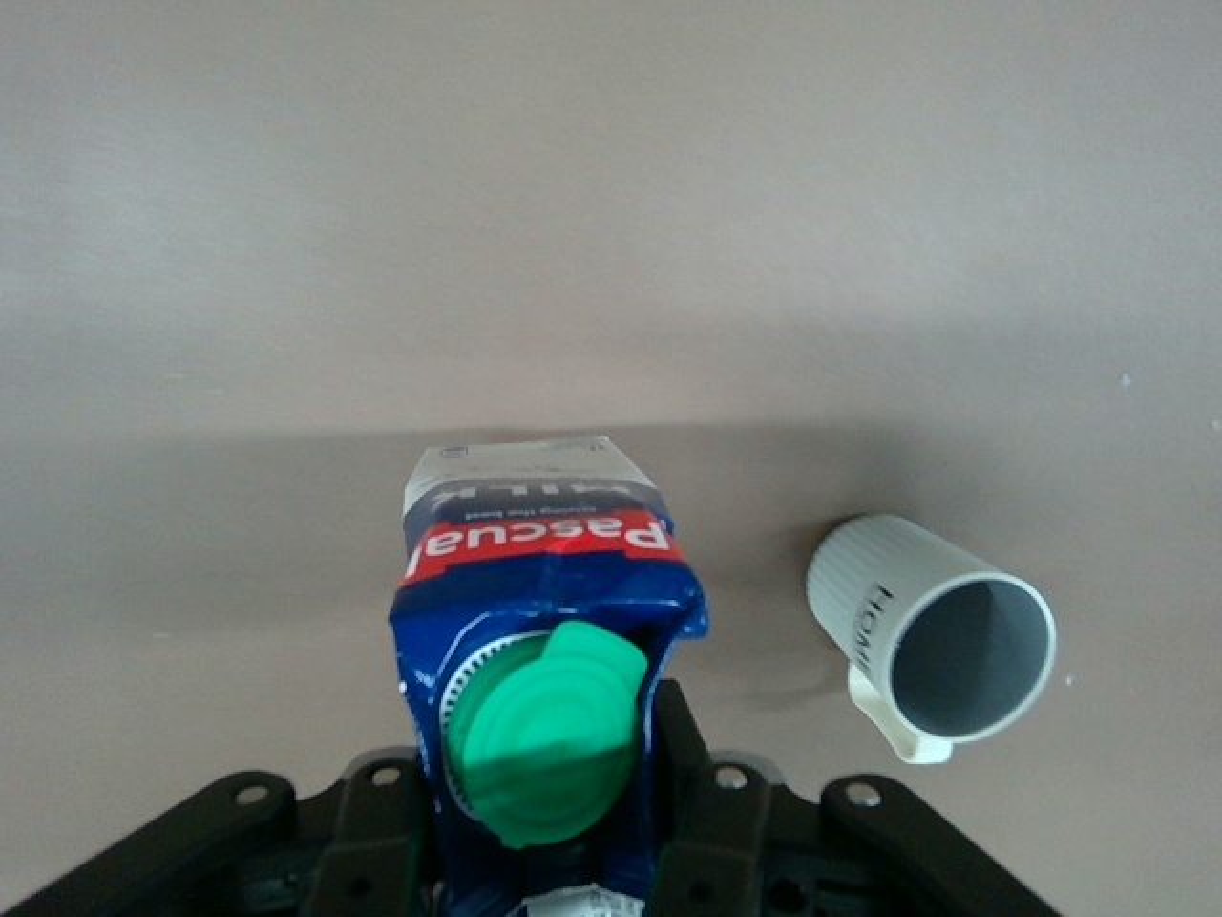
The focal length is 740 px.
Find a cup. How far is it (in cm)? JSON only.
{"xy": [948, 640], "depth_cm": 38.3}
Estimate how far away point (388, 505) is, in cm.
36.8
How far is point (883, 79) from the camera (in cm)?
35.2
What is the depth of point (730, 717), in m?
0.424
